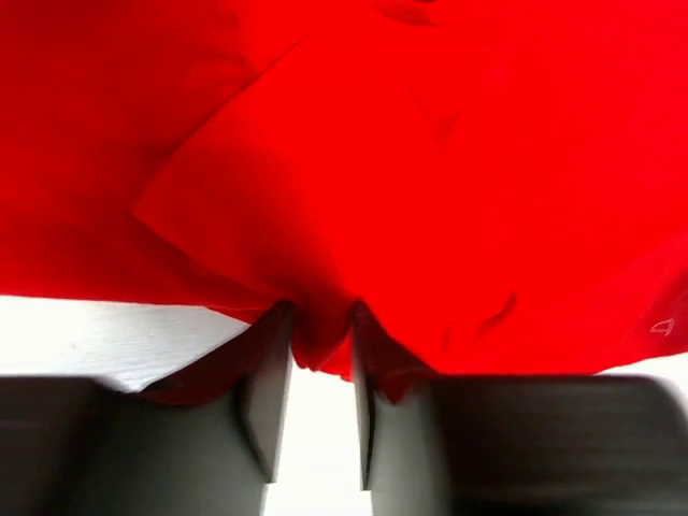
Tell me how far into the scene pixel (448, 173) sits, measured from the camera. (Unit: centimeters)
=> Approximately 16.5 cm
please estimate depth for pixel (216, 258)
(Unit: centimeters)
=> Approximately 14.8 cm
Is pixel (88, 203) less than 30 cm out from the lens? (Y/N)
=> Y
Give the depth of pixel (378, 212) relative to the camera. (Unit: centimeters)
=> Approximately 16.4 cm
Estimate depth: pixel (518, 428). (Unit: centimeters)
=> Approximately 3.2 cm
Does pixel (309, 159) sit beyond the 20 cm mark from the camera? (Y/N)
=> N
